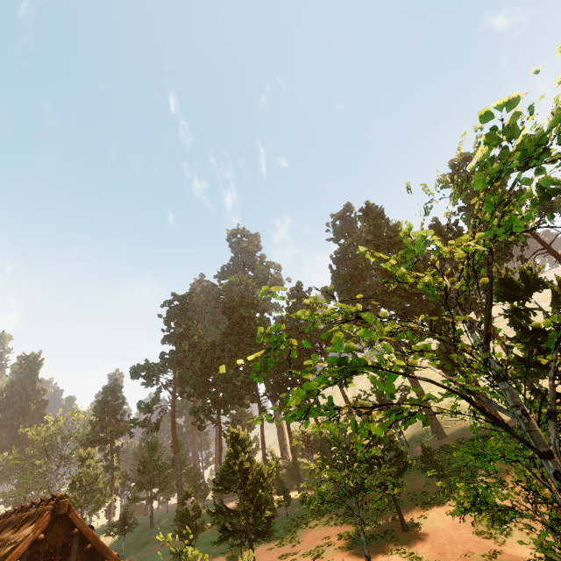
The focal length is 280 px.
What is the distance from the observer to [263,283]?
71125mm

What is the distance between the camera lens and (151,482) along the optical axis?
43719 mm

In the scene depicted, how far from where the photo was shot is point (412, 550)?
56.9 feet

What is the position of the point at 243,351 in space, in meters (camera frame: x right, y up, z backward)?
(-5.91, -11.33, -44.47)

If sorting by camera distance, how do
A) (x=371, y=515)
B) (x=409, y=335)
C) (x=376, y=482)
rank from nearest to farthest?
(x=409, y=335) → (x=376, y=482) → (x=371, y=515)

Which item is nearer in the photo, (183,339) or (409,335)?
(409,335)

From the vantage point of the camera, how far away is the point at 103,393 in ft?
183

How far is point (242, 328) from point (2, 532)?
30.5m

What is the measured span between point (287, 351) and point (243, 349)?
727 centimetres

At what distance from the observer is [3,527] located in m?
17.0

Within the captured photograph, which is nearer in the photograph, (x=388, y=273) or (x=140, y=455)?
(x=388, y=273)

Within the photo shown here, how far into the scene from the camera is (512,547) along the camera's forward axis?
53.1 feet

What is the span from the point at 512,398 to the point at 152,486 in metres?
53.1

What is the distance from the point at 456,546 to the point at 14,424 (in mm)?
90733

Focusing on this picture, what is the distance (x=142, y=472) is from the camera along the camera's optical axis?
43.3 meters

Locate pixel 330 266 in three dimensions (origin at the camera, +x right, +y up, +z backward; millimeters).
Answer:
(8872, 2392, -49375)

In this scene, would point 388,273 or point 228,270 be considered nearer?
point 388,273

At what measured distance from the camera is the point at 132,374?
149 ft

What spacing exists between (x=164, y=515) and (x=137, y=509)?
64.1 feet

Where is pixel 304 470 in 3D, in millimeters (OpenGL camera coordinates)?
(4090, -32200, -47594)

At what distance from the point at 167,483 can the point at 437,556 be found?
42071mm

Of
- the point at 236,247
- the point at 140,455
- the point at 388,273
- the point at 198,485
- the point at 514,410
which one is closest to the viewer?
the point at 514,410

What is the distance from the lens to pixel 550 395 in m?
7.17
